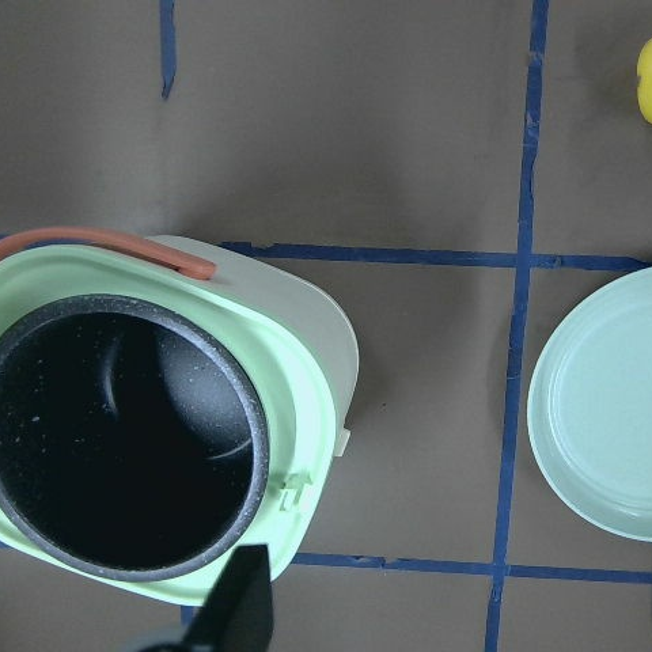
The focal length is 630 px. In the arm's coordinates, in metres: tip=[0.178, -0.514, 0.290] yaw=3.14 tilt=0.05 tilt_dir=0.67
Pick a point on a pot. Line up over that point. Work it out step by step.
Pot: pixel (117, 448)
Where the gripper would land: (446, 347)
Gap right in the picture ≈ -0.196 m
Gap up in the picture ≈ -0.040 m
Picture right, in the arm's axes = (cos(yaw), sin(yaw)) = (cos(3.14), sin(3.14)) = (-1.000, 0.002)
Picture up, in the arm's axes = (-sin(yaw), cos(yaw)) = (-0.002, -1.000)
Move = gap right × picture right + gap up × picture up = -0.196 × (-1.000, 0.002) + (-0.040) × (-0.002, -1.000) = (0.196, 0.040) m
Target = tip + move = (0.178, -0.514) + (0.196, 0.040) = (0.374, -0.474) m
Length of the move = √(0.196² + 0.040²) = 0.200 m
Lined up to begin with (within 0.02 m)? 0.200 ≥ 0.02, so no
